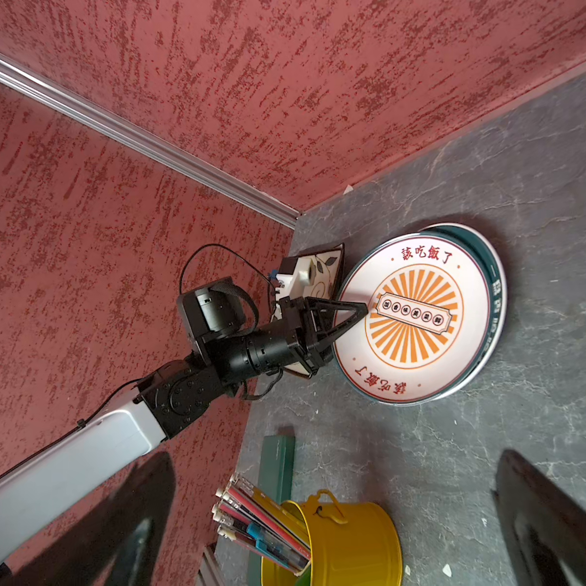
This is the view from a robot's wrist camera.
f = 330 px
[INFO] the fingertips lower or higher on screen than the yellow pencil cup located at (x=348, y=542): higher
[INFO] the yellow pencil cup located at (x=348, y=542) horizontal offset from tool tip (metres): right: 0.02
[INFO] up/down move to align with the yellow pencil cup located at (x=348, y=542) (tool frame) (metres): down: 0.26
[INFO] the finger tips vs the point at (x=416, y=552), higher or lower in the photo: higher
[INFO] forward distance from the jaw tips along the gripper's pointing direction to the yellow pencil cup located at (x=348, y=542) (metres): 0.11
